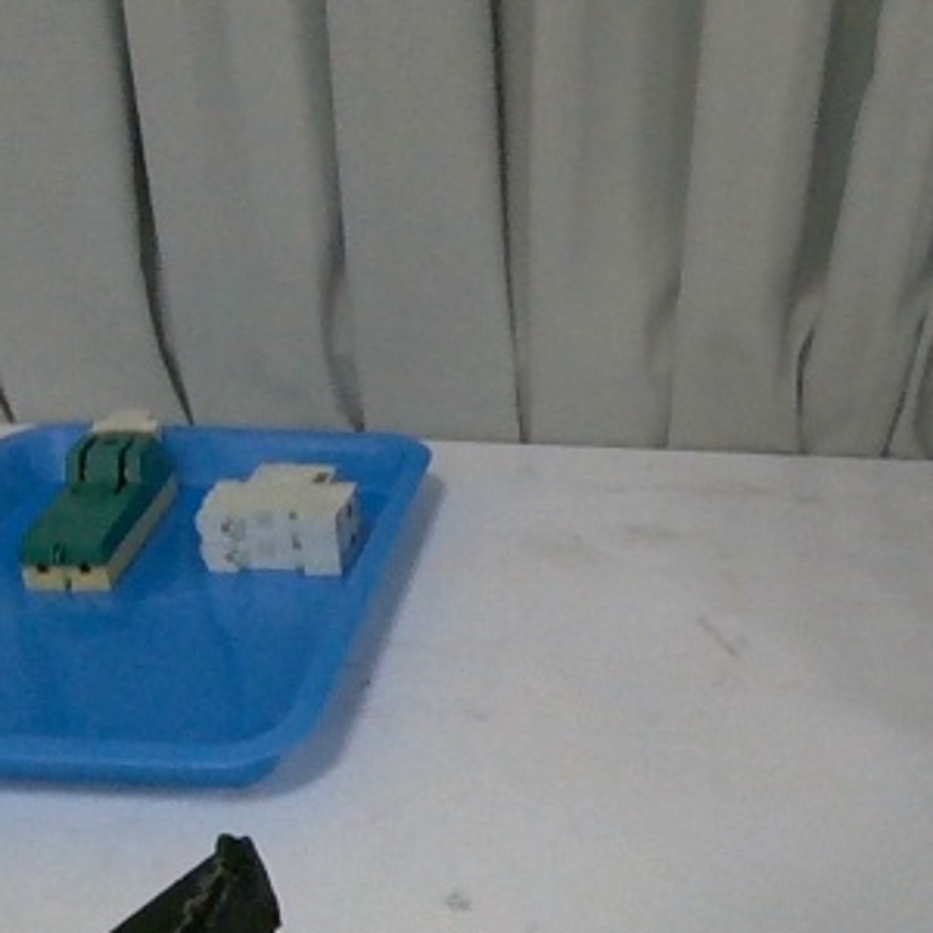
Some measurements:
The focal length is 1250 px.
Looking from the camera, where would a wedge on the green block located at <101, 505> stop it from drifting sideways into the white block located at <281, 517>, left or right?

right

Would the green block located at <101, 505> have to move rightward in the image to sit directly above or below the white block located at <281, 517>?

yes

